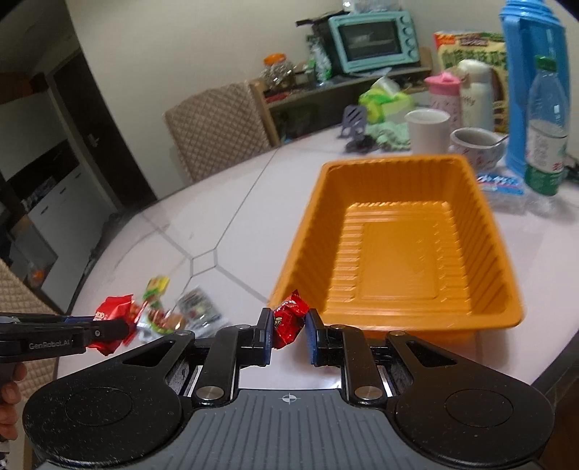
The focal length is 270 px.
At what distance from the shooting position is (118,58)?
95.9 cm

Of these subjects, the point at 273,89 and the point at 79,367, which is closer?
the point at 79,367

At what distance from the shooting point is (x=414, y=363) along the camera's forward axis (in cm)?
6.7

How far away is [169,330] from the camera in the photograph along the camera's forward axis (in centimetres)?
30.7

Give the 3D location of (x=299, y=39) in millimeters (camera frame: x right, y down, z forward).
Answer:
(55, -1121, 1121)

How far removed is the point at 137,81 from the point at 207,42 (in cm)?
42.7

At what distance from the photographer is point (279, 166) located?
1.998 feet

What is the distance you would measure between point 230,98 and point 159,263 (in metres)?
0.954

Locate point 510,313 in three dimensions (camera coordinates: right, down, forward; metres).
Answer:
(0.166, 0.047, 0.149)

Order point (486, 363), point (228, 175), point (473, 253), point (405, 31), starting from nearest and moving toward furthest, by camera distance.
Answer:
point (486, 363) < point (473, 253) < point (228, 175) < point (405, 31)

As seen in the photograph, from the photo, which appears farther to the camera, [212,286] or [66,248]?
[66,248]

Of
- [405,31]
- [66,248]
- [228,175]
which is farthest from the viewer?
[66,248]

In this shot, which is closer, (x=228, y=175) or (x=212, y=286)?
(x=212, y=286)

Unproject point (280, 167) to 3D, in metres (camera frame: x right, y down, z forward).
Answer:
(-0.019, -0.192, 0.607)

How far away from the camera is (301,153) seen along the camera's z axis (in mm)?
632

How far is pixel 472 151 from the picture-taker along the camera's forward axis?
1.081 ft

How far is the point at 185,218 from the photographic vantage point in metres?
0.566

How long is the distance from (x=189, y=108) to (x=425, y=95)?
1.158 meters

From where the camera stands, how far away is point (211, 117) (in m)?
1.122

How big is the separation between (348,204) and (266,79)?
1.069 meters

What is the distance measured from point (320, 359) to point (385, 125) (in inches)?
22.25

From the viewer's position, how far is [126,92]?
109.3 cm

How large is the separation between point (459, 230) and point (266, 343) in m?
0.306
